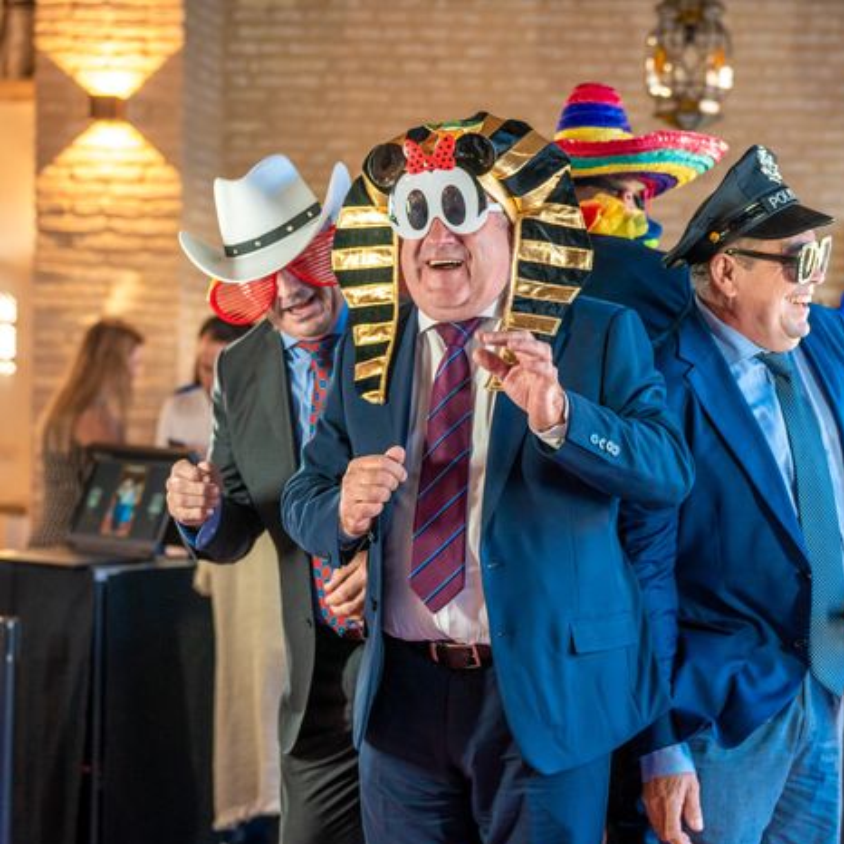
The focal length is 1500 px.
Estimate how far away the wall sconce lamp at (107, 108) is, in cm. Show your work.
Edge pixels: (88, 108), (126, 109)
Actual size ≈ 20.2 cm
Apparent size = √((126 − 88)² + (109 − 108)²) = 38 px
Depth = focal length × actual size ÷ apparent size = 1500 × 20.2 ÷ 38 = 797.4 cm
